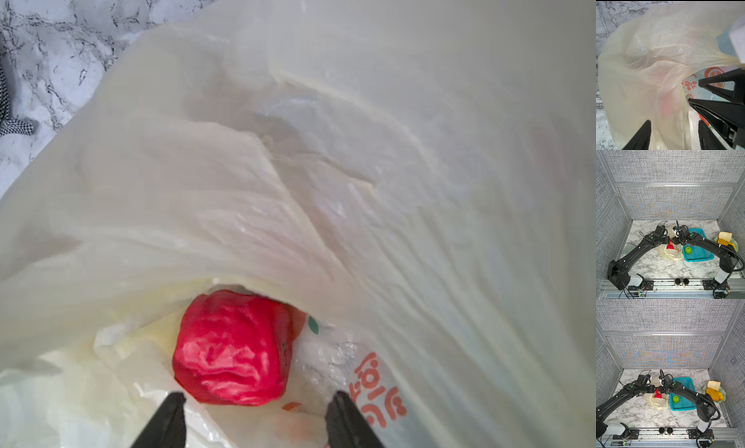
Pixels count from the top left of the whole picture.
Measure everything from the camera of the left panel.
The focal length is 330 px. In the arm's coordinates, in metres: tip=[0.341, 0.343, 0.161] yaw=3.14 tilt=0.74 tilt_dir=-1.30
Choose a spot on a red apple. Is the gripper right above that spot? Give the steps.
Red apple: at (231, 348)
Going straight down, the gripper lands at: (308, 359)
Gap right in the picture ~ -0.036 m
Gap up in the picture ~ 0.012 m
Picture right, in the arm's axes = (cos(yaw), sin(yaw)) = (cos(3.14), sin(3.14)) = (-1.000, 0.002)
Picture up, in the arm's axes = (-sin(yaw), cos(yaw)) = (-0.002, -1.000)
Move = gap right * picture right + gap up * picture up = -0.036 * (-1.000, 0.002) + 0.012 * (-0.002, -1.000) = (0.036, -0.012) m
Goal = tip + move = (0.341, 0.343) + (0.036, -0.012) = (0.377, 0.331) m
Length of the move = sqrt(0.036**2 + (-0.012)**2) = 0.038 m
Lined up (within 0.02 m)? 0.038 >= 0.02, so no
